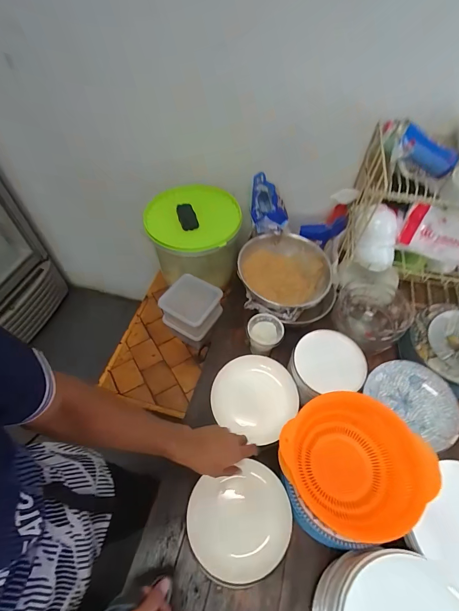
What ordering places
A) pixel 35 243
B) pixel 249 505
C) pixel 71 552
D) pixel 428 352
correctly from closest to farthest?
pixel 71 552 → pixel 249 505 → pixel 428 352 → pixel 35 243

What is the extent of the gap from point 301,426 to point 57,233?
54.50 inches

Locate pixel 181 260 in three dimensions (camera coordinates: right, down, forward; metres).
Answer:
(-0.167, -0.156, 1.068)

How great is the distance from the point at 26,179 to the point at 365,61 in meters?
1.181

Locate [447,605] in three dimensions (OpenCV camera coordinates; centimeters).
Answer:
(36.0, 49.8, 51.1)

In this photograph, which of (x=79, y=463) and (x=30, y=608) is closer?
(x=30, y=608)

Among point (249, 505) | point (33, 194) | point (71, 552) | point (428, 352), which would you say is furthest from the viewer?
point (33, 194)

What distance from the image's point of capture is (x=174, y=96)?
1.138ft

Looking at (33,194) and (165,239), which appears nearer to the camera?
(165,239)

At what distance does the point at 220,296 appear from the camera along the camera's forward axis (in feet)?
2.918

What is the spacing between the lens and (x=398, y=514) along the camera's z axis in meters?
0.509

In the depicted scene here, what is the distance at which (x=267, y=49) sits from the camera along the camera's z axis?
1.097ft

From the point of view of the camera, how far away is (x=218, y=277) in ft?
3.536

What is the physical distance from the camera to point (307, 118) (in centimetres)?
57.8

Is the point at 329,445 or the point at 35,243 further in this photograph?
the point at 35,243

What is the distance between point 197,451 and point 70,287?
4.932 ft

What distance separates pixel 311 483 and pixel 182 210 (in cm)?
80.5

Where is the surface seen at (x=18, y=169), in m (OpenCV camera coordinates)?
(-0.759, -0.489, 1.113)

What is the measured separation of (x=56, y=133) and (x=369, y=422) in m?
1.084

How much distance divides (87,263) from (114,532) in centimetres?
125.4

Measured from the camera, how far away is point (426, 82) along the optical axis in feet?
2.000

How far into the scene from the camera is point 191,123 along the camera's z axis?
16.54 inches

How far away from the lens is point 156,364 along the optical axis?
94.1 cm
